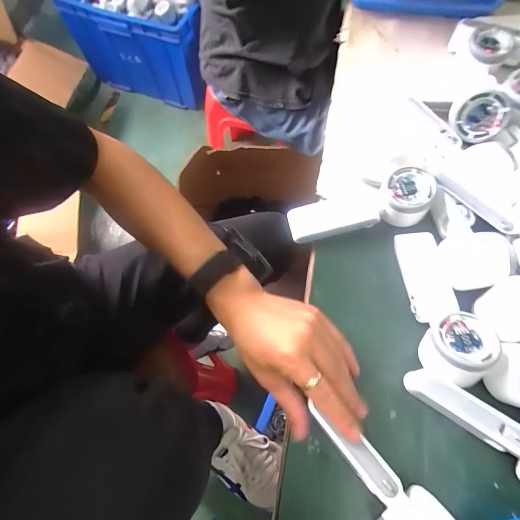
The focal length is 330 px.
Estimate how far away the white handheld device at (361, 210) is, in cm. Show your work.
Opposite edges: (292, 239), (437, 186)
True span ~ 19.0 cm
Apparent span = sqrt((437 - 292)**2 + (239 - 186)**2) = 154 px
Distance from the camera = focal length * true span / apparent span = 330 * 19.0 / 154 = 40.7 cm
